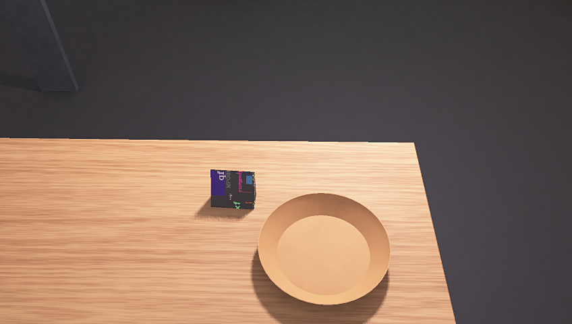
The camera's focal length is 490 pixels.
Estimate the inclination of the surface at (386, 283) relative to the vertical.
Roughly 90°.

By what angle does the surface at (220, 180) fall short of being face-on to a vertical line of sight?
Roughly 61°.

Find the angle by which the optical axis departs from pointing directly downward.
Roughly 43°.

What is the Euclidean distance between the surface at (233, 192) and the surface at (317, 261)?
Roughly 22.6 centimetres.

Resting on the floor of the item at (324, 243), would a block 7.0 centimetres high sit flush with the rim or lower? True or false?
False.

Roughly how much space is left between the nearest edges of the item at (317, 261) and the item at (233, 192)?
Roughly 5.8 centimetres.

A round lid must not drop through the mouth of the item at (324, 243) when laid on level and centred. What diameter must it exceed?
Roughly 24.6 centimetres.

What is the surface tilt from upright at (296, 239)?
Roughly 90°.

